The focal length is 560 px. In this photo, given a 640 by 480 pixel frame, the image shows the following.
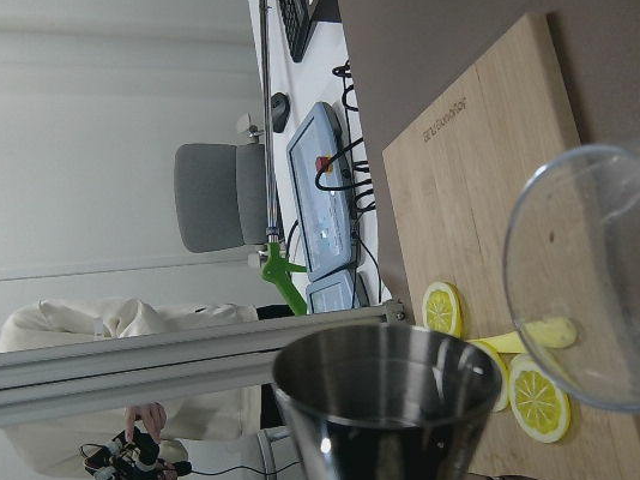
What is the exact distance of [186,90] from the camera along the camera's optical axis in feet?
8.562

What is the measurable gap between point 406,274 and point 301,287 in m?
0.620

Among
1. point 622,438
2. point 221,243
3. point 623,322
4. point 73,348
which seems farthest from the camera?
point 221,243

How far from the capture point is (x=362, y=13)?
2.167ft

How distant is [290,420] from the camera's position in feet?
0.647

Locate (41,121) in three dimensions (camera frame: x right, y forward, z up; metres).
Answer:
(-1.164, 2.374, 0.493)

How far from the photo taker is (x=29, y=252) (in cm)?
226.2

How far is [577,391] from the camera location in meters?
0.133

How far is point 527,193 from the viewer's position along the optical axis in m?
0.147

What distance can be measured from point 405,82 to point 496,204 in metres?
0.205

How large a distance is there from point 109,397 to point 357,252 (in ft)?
1.751

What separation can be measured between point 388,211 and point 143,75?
2167mm

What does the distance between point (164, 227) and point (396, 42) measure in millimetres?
2050

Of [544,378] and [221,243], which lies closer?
[544,378]

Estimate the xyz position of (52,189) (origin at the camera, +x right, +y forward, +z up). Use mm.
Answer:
(-1108, 2342, 210)

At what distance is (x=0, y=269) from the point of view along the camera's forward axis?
2.211m

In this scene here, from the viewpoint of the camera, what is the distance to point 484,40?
1.499ft

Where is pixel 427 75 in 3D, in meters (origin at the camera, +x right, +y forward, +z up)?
(0.103, 0.541, 0.159)

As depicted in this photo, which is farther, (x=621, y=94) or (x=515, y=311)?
(x=621, y=94)

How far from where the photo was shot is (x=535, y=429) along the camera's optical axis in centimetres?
39.4

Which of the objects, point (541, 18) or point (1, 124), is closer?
point (541, 18)

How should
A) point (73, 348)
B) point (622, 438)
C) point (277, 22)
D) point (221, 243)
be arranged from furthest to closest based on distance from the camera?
1. point (221, 243)
2. point (277, 22)
3. point (73, 348)
4. point (622, 438)

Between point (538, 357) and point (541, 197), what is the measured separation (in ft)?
0.140
